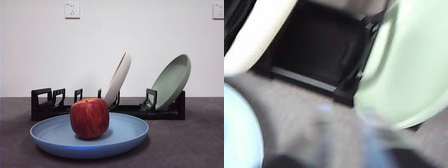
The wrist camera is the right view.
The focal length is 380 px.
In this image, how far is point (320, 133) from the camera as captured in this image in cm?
11.0

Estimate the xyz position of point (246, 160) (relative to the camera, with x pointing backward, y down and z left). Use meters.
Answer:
(-0.414, 0.080, 0.095)

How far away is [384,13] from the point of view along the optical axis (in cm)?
40.4

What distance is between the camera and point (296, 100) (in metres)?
0.45

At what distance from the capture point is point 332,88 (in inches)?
16.85

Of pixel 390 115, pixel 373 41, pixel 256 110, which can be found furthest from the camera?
pixel 256 110

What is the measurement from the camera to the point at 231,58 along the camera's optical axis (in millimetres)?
326

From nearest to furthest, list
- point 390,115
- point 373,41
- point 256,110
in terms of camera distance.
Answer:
point 390,115
point 373,41
point 256,110

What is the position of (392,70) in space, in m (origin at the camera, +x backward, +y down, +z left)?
(-0.431, -0.015, -0.065)

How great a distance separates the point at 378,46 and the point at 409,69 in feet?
0.23

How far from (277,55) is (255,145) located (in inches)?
4.17

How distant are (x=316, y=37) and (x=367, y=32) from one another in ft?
0.23

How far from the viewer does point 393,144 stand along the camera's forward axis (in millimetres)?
105

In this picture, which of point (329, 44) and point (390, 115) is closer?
point (390, 115)

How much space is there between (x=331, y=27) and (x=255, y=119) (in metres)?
0.15

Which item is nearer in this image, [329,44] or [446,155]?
[446,155]

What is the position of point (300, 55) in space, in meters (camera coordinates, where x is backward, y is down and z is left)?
(-0.463, -0.035, 0.044)

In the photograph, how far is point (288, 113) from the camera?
1.445ft

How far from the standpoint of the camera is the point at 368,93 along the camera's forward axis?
16.55 inches

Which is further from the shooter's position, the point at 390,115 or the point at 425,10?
the point at 425,10

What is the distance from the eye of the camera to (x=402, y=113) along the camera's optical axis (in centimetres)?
33.9

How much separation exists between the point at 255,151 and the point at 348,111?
0.11 metres
